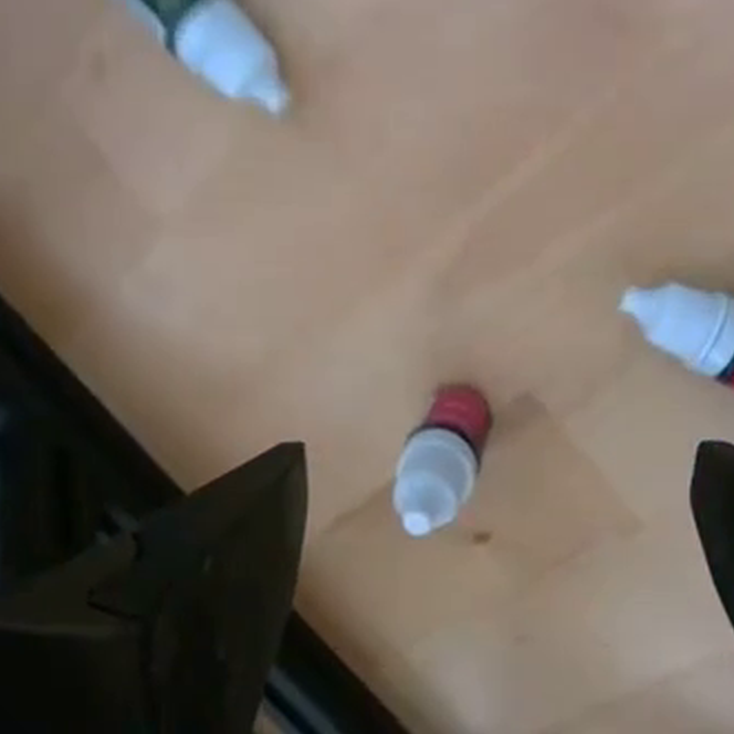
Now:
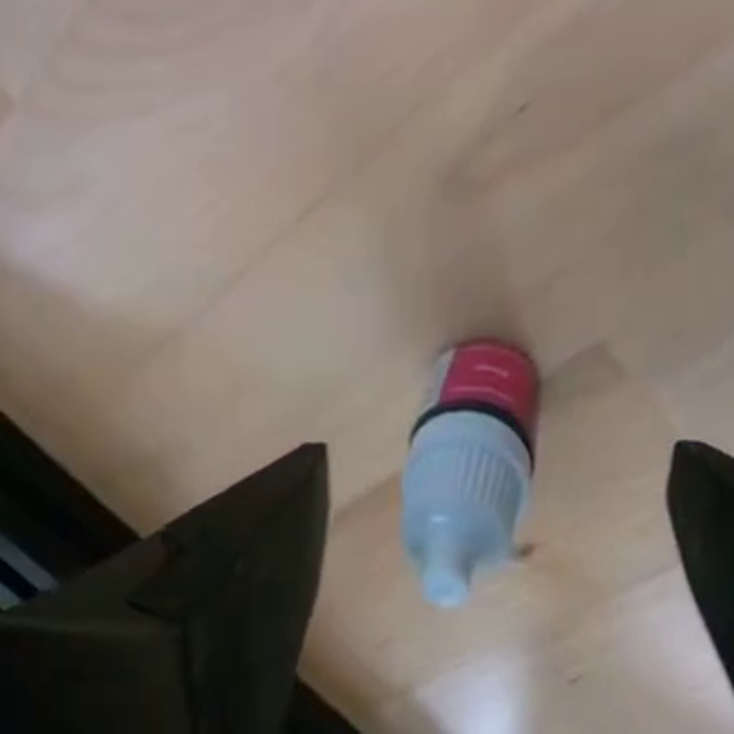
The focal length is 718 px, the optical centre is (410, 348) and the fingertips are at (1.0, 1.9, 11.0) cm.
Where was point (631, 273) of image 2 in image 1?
[545, 347]
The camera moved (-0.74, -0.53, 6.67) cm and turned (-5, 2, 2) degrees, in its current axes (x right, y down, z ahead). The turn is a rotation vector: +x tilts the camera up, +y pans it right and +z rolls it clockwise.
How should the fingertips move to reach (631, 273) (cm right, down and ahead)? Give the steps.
Match in image 1: (545, 347)
Lens distortion: small
Corrected for the turn = (545, 347) rotated by (5, -2, -2) degrees = (519, 280)
Shift in x = 519 - 631 = -112 px
Pixels from centre = 519 - 410 = 109 px
Depth = (focal length · move right - pixels from centre · move ahead) / shift = (718 · (-0.74) - 109 · 6.67) / (-112) = (-531.32 - 727.03) / (-112) = -1258.35 / (-112) = 11.2 cm
Right of the camera = (x - centre x) · depth / focal length = (631 - 410) · 11.2 / 718 = 3.4 cm
Down from the camera = (y - centre y) · depth / focal length = (273 - 348) · 11.2 / 718 = -1.2 cm
Offset = (right, down, depth) - fingertips = (3.4, -1.2, 11.2) - (1.0, 1.9, 11.0) = (2.4, -3.1, 0.2) cm
Between the fingers? no
